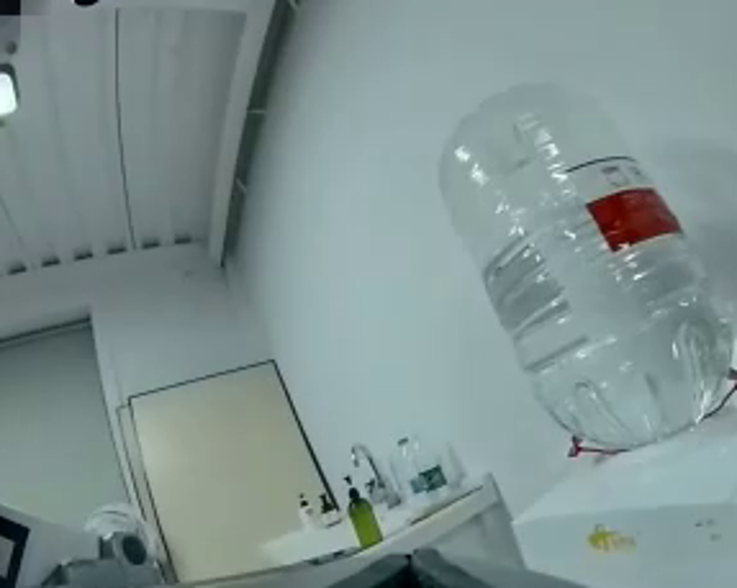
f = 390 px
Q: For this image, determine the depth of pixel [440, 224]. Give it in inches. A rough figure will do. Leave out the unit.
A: 39
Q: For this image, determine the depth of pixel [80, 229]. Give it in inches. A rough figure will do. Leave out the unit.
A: 95
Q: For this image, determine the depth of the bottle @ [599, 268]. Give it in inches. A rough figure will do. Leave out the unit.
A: 14
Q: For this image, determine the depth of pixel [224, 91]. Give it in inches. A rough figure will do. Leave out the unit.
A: 81
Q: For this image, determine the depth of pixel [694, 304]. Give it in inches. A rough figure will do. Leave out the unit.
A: 12
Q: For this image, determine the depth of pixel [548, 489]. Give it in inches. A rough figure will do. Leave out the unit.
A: 29
